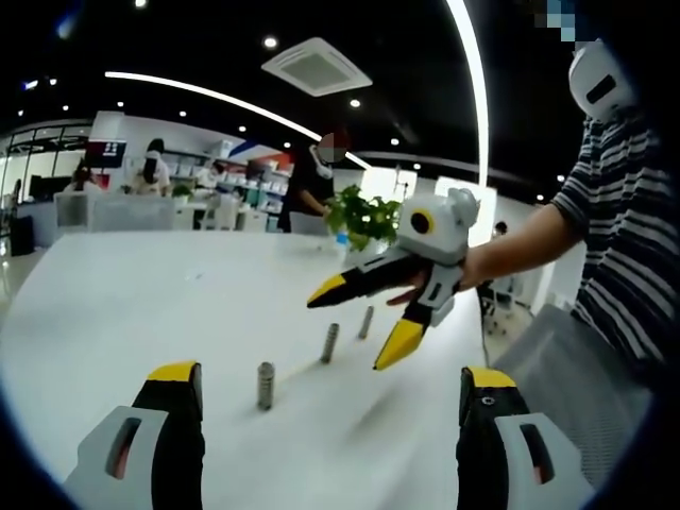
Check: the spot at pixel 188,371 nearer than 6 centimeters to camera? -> nope
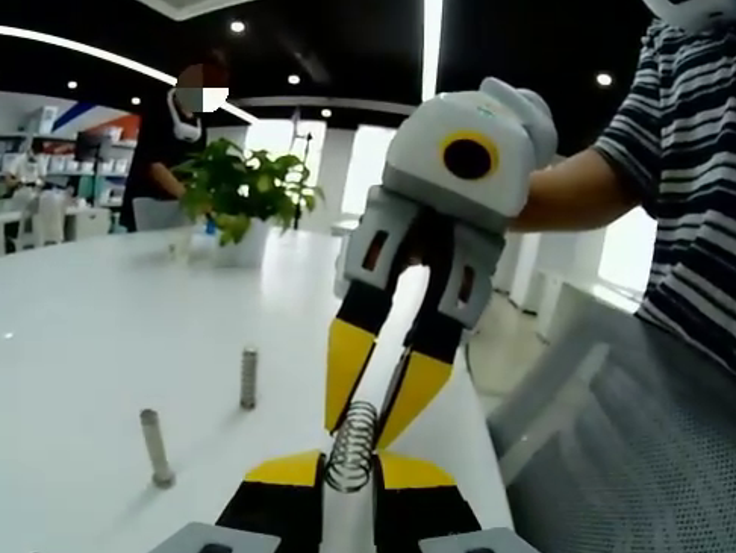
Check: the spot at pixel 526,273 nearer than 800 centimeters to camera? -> yep
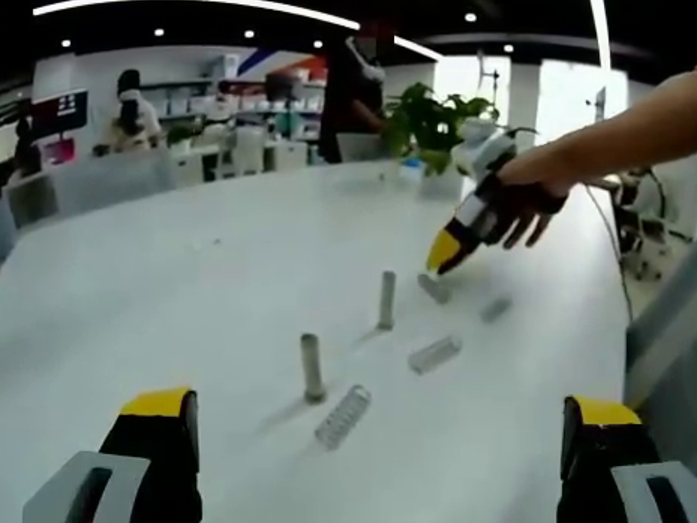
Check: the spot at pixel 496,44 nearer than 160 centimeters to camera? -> nope
